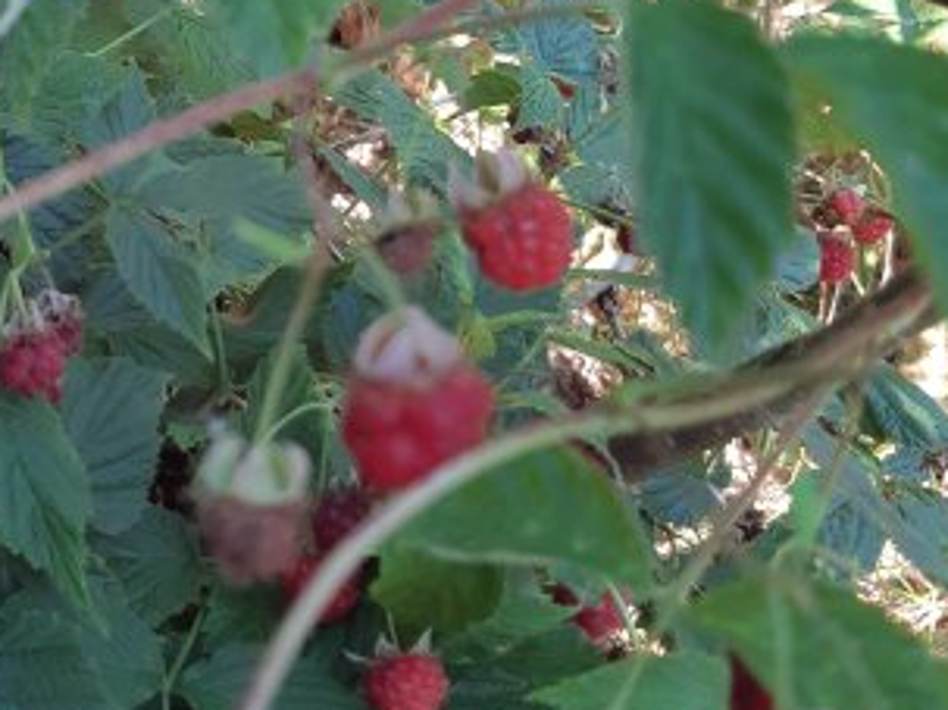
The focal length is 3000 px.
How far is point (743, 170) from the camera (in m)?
0.362
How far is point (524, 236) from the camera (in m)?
0.451
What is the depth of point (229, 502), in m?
0.402
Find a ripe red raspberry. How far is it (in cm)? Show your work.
Position in the image: (411, 401)
Endpoints: (398, 486), (423, 314)
Apparent size = √((423 − 398)² + (486 − 314)²) = 174 px
Real size ≈ 2.2 cm
Distance = focal length × real size / apparent size = 3000 × 2.2 / 174 = 37.9 cm
